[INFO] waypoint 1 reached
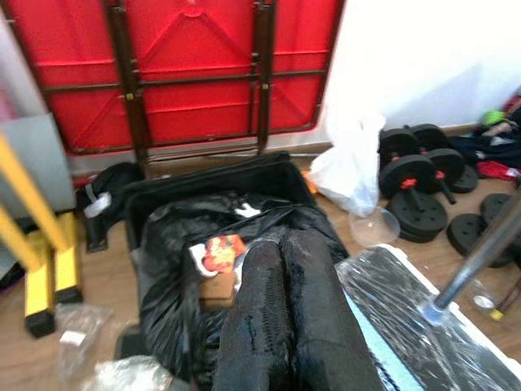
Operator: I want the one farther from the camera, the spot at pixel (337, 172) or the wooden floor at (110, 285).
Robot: The spot at pixel (337, 172) is the farther one.
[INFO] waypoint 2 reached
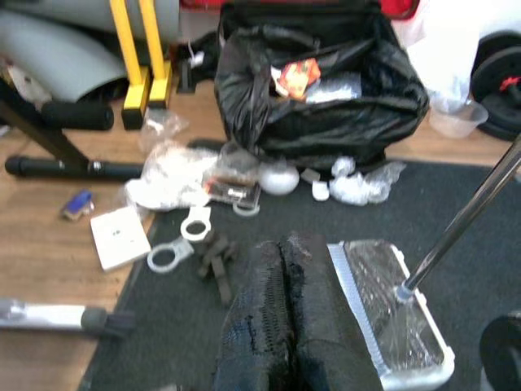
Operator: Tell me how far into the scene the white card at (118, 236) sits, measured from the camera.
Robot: It's 67.4 cm away.
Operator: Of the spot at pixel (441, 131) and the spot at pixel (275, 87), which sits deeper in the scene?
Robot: The spot at pixel (441, 131) is further away.
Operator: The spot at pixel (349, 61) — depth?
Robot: I'd estimate 86.9 cm.
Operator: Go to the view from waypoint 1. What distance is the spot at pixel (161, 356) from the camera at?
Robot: Approximately 63.9 cm.
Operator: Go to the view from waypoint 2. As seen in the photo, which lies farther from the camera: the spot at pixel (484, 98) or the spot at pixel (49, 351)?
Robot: The spot at pixel (484, 98) is more distant.
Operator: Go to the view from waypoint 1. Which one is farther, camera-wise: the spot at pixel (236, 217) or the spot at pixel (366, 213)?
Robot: Farther: the spot at pixel (366, 213)
